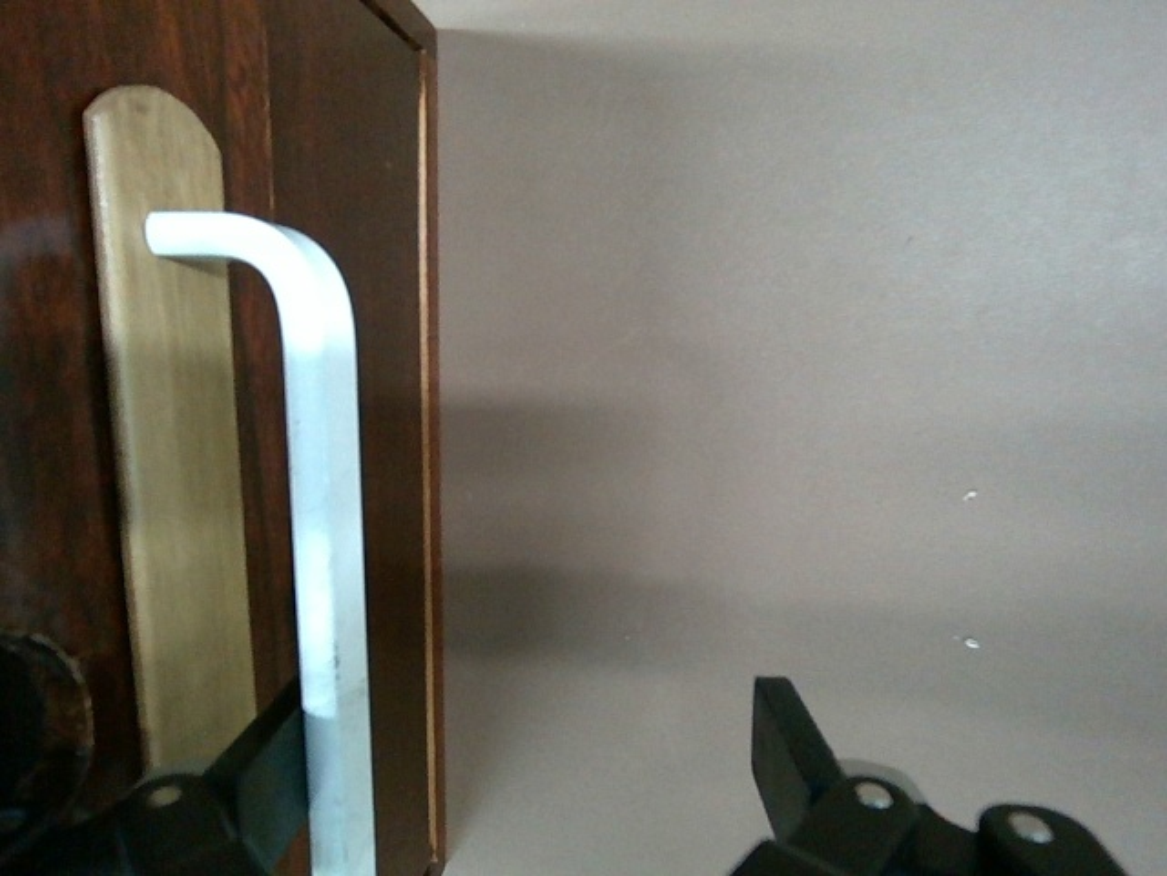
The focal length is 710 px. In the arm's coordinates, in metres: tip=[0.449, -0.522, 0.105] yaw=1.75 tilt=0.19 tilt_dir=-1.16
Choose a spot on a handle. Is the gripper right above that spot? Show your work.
Handle: pixel (314, 305)
Where the gripper would land: (617, 567)
Offset right in the picture: about -0.029 m
Offset up in the picture: about 0.092 m
Picture right, in the arm's axes = (cos(yaw), sin(yaw)) = (cos(1.75), sin(1.75)) = (-0.178, 0.984)
Picture up, in the arm's axes = (-sin(yaw), cos(yaw)) = (-0.984, -0.178)
Move = offset right * picture right + offset up * picture up = -0.029 * (-0.178, 0.984) + 0.092 * (-0.984, -0.178) = (-0.085, -0.045) m
New position = tip + move = (0.449, -0.522) + (-0.085, -0.045) = (0.364, -0.567) m
Distance to move = sqrt((-0.085)^2 + (-0.045)^2) = 0.096 m
Lined up (within 0.02 m)? 0.096 >= 0.02, so no
